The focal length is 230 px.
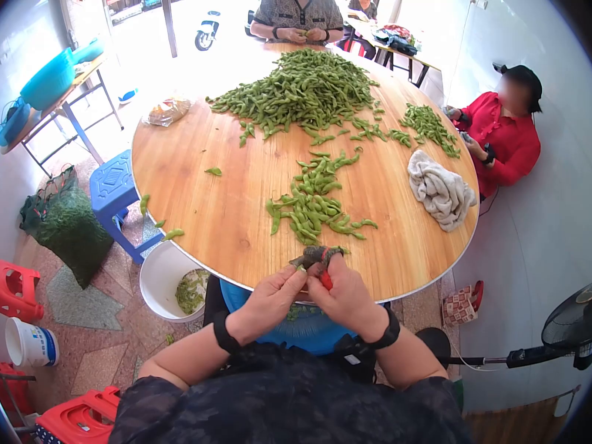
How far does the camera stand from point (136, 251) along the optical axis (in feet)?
3.200

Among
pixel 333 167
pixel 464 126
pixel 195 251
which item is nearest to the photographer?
pixel 195 251

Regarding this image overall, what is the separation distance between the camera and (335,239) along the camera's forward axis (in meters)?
0.425

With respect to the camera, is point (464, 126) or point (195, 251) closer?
point (195, 251)

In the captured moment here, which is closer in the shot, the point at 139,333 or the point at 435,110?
the point at 435,110

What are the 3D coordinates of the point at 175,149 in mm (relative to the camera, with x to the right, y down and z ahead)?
(-294, -181, 481)

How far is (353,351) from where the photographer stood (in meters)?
0.284

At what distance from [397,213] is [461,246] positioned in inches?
8.31

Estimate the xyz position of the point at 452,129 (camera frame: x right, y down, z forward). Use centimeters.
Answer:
(64.1, -37.2, 70.3)

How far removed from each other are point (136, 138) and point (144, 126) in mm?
46

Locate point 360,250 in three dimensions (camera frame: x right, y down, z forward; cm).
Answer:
(12.4, 5.5, 42.0)

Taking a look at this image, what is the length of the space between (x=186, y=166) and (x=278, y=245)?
0.276m

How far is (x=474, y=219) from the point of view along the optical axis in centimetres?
50.7

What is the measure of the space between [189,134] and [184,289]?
807mm

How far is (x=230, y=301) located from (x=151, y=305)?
0.444 meters

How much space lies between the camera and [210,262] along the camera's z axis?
0.372 m

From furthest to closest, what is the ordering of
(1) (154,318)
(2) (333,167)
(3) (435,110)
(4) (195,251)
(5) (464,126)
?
(1) (154,318)
(5) (464,126)
(3) (435,110)
(2) (333,167)
(4) (195,251)

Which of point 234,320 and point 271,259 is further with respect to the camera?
point 271,259

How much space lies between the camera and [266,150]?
0.504 m

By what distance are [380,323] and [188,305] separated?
39.32 inches

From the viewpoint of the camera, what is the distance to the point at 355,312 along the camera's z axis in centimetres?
26.7

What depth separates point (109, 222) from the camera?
88.3 centimetres

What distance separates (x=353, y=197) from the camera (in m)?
0.472
